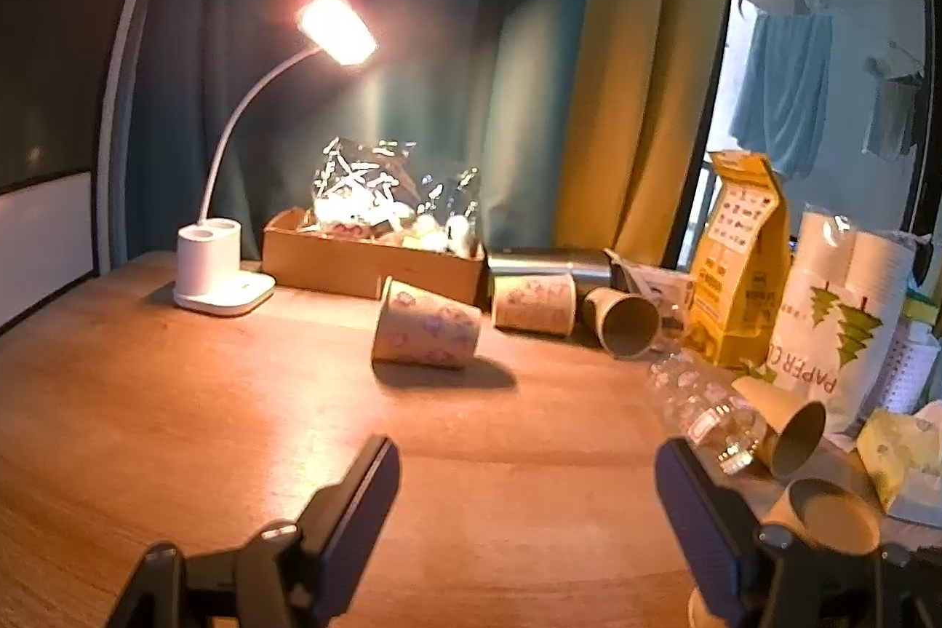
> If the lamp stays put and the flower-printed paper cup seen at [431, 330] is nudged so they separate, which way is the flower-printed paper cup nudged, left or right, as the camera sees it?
right
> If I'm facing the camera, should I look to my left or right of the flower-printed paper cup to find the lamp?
right
